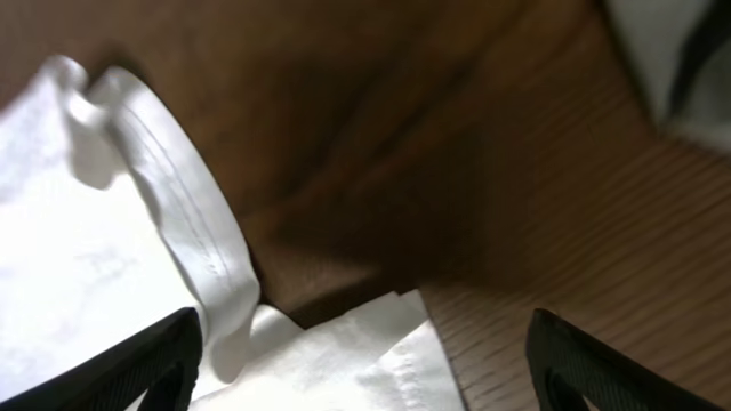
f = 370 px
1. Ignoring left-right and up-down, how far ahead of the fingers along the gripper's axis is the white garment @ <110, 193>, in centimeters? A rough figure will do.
Approximately 8 centimeters.
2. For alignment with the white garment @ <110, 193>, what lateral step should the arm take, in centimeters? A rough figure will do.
Left by 11 centimeters.
